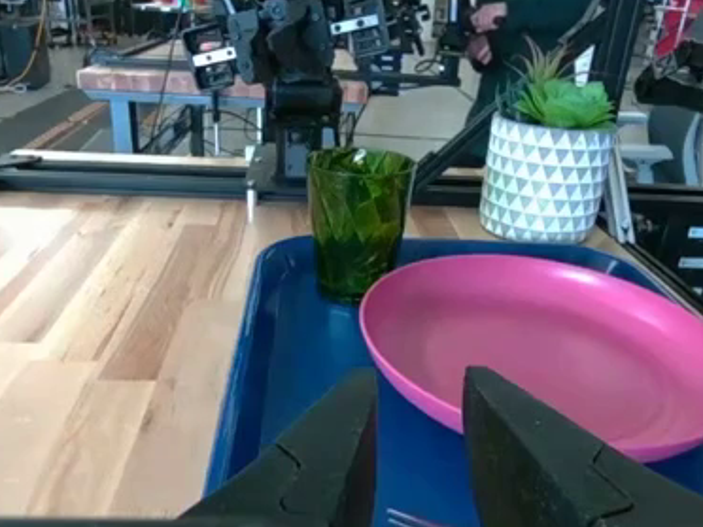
To be level with the plate @ (x=556, y=352), the gripper must still advance 31.3 cm.
Relative to the end effector, the plate @ (x=556, y=352) falls on the right.
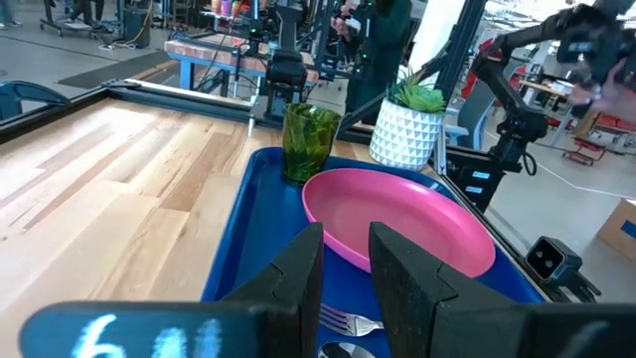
To be level with the cup @ (x=310, y=141), the gripper must still advance 38.3 cm.
Relative to the end effector, the cup @ (x=310, y=141) falls on the left.
